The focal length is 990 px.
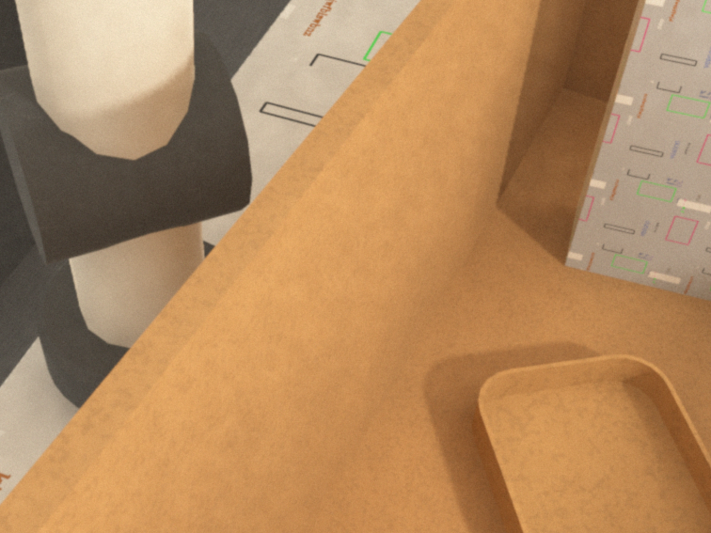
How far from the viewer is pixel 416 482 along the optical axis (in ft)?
1.52

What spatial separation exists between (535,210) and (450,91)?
221mm

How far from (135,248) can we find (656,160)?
261 millimetres

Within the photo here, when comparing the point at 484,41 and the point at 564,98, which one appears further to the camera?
the point at 564,98

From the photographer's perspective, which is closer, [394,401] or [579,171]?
[394,401]

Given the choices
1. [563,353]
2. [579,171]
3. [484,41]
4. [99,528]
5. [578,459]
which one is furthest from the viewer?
[579,171]

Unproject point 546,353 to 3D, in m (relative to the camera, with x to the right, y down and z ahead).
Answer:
(0.101, 0.046, 0.522)

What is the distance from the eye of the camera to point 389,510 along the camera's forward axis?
1.487ft

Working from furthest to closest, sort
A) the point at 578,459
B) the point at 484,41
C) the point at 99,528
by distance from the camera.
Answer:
the point at 578,459, the point at 484,41, the point at 99,528

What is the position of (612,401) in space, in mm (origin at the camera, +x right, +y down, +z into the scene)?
(130, 68, 499)

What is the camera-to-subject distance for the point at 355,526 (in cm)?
44.7

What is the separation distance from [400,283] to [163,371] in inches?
8.28

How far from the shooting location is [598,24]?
25.29 inches

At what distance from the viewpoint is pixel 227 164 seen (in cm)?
40.0

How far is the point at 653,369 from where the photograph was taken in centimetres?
49.1

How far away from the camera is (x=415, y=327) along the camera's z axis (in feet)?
1.64

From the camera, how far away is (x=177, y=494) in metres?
0.27

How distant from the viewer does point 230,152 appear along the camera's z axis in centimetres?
39.8

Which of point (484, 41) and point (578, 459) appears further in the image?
point (578, 459)

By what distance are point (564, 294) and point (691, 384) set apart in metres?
0.08

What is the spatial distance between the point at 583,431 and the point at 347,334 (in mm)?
167

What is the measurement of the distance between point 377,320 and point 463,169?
3.77 inches

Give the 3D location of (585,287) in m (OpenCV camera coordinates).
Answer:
(0.129, 0.012, 0.557)
